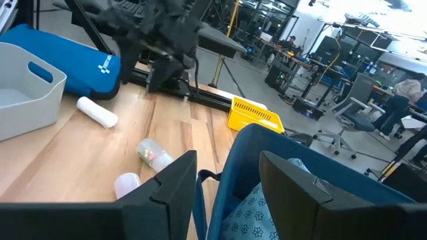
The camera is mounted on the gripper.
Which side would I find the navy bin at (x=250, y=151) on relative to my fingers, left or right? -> right
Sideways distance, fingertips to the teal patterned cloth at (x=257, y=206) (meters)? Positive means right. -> 0.040
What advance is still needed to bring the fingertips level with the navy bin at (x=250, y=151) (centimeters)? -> 20.7
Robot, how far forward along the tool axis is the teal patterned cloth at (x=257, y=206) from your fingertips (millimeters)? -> 95
